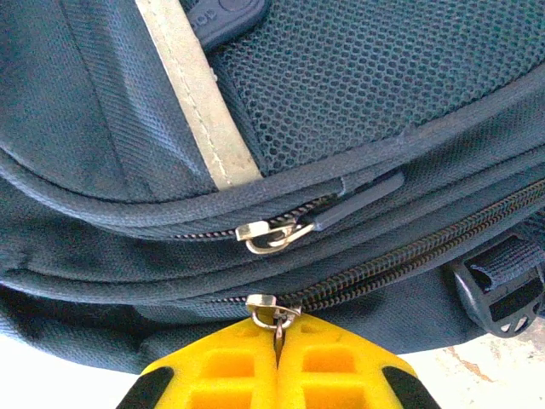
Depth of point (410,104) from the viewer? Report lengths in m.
~0.076 meters
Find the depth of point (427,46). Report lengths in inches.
~3.1 inches
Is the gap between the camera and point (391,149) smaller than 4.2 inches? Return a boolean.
true
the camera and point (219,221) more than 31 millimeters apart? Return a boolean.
true
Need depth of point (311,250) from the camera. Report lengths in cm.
~8.5 centimeters
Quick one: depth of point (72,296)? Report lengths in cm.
~8.1 centimeters
